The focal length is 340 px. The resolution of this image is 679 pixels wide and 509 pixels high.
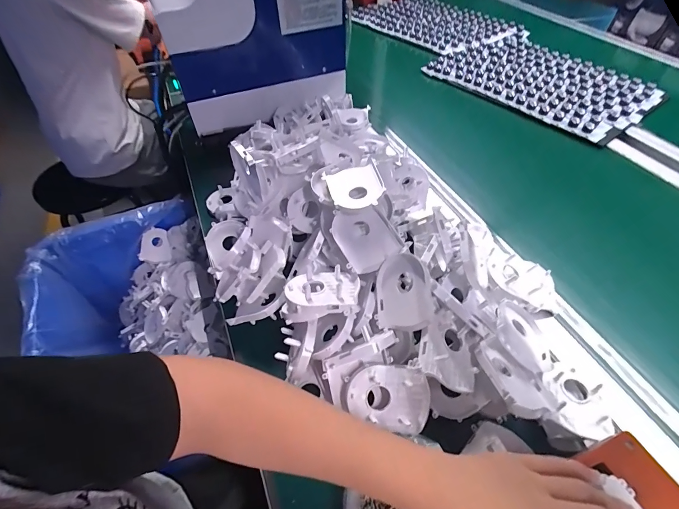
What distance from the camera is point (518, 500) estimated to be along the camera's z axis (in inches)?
9.67

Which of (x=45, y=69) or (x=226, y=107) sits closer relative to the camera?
(x=226, y=107)

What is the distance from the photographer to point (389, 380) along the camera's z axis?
0.353m

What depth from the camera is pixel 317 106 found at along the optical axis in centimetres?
62.2

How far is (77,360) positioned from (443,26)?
1.182 metres

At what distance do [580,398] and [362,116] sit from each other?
22.70 inches

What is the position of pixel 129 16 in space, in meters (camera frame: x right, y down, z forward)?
(-0.459, -0.520, 0.744)

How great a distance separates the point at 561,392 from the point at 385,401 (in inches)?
7.45

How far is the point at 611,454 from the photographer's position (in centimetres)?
28.4

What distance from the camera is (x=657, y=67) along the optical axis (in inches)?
37.28

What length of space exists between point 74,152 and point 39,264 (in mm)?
386

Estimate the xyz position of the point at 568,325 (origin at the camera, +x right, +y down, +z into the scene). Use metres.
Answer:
(0.291, 0.091, 0.438)

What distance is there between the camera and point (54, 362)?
0.763 ft

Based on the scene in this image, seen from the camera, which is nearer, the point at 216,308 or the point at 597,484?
the point at 597,484

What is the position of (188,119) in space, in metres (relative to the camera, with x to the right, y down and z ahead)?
(-0.319, -0.285, 0.718)

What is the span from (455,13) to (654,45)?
54.9cm

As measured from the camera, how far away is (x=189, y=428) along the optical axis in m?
0.282

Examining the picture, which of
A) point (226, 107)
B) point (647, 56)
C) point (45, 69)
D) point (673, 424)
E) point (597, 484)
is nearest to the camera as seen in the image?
point (597, 484)

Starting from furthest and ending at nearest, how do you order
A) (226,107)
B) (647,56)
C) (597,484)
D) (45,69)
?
1. (647,56)
2. (45,69)
3. (226,107)
4. (597,484)

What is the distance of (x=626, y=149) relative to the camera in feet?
2.191

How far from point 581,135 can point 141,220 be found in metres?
0.935

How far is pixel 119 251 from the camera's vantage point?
775mm

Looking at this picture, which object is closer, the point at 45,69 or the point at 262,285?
the point at 262,285
